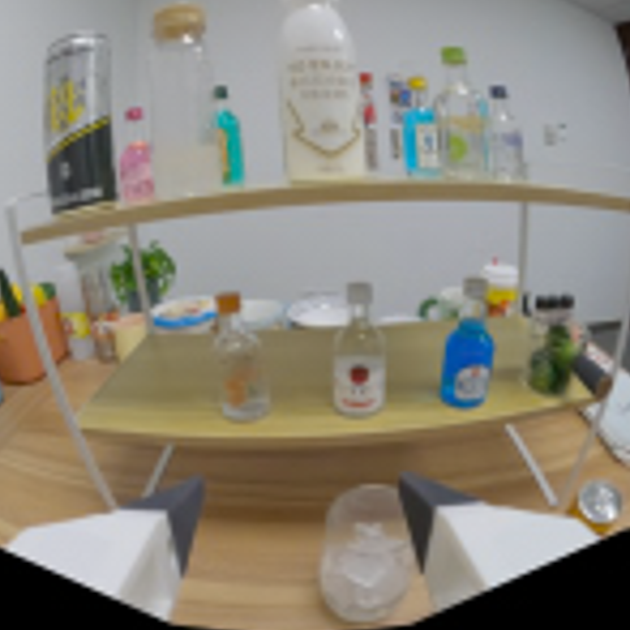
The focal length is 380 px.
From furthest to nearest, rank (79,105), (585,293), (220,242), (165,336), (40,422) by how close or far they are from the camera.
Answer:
(585,293) → (220,242) → (40,422) → (165,336) → (79,105)

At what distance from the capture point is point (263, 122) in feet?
5.878

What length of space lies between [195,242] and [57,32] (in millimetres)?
1399

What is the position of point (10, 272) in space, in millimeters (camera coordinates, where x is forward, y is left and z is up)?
(910, 981, 131)

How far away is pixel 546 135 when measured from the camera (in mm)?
1769

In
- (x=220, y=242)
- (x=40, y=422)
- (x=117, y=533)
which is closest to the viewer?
(x=117, y=533)

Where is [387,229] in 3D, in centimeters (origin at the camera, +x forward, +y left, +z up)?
(200.4, -40.6, 46.9)

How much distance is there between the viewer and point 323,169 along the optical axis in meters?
0.208

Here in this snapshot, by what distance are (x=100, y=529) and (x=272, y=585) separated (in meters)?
0.283

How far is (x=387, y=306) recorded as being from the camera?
216.4 cm

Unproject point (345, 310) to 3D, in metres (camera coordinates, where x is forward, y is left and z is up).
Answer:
(0.729, -0.059, 0.008)

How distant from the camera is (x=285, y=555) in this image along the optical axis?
0.314 m

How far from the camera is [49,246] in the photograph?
1.119m

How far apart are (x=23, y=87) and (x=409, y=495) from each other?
1527 millimetres

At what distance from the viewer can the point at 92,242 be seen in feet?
4.310

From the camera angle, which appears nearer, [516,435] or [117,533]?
[117,533]

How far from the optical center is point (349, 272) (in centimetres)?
208.9

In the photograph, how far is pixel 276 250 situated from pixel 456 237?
3.386 ft

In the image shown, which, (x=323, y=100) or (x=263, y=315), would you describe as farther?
(x=263, y=315)

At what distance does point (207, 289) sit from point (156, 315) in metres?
1.491

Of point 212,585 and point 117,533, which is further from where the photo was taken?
point 212,585

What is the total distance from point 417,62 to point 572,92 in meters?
1.142

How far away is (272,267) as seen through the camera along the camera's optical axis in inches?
81.76
